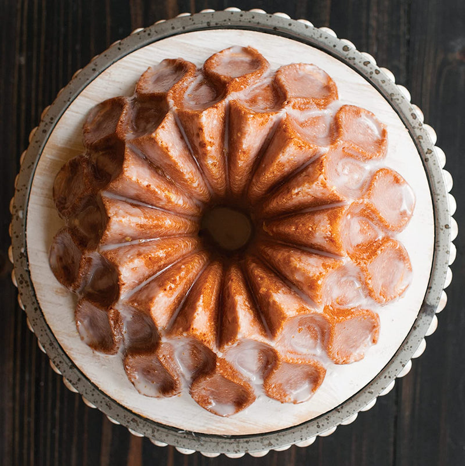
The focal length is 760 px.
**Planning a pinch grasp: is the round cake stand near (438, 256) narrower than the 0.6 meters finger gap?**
yes

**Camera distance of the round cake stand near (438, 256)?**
Its depth is about 52.8 centimeters.

